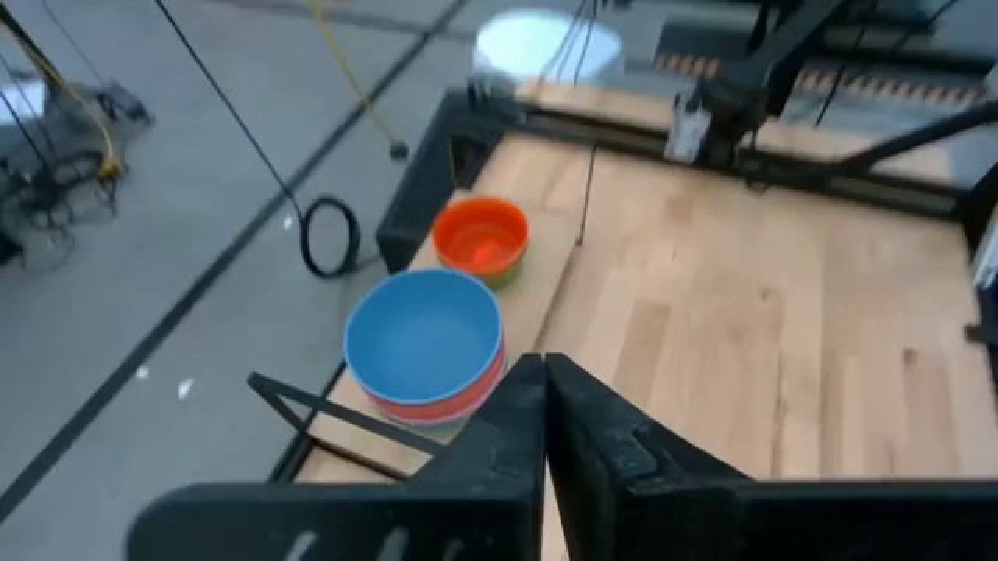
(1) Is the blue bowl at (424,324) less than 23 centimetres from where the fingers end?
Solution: no
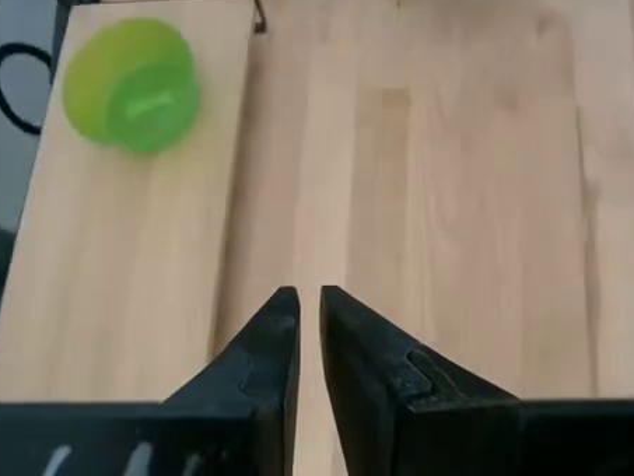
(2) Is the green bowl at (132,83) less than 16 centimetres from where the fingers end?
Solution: no
